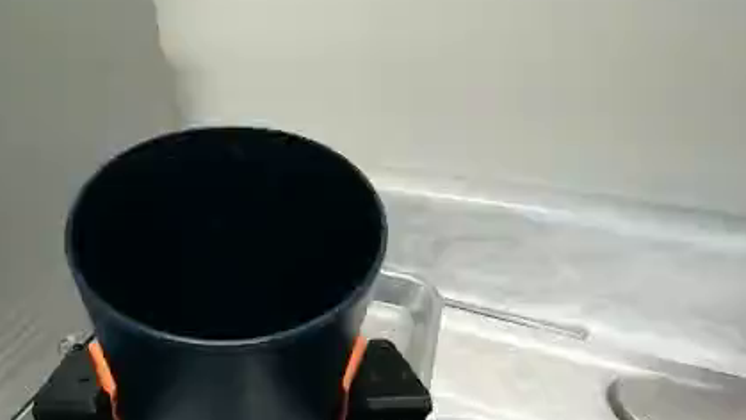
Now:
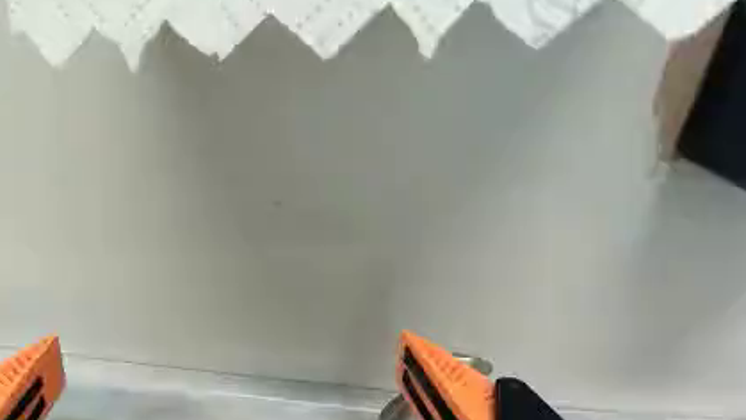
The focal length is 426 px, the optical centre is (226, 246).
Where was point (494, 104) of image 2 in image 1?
out of view
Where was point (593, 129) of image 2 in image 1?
out of view
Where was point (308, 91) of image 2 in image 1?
out of view
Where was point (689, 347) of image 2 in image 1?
out of view
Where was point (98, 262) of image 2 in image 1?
out of view
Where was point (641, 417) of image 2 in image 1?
out of view
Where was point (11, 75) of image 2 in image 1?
out of view
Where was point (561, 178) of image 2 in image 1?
out of view
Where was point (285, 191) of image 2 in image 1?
out of view
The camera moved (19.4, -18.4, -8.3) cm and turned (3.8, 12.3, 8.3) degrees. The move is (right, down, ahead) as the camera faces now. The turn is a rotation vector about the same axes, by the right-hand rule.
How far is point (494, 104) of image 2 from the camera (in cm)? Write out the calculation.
Match in image 1: out of view, so can't triangulate
Depth ~ 26.5 cm
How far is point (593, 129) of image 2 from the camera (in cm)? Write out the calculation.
Match in image 1: out of view, so can't triangulate
Depth ~ 26.1 cm
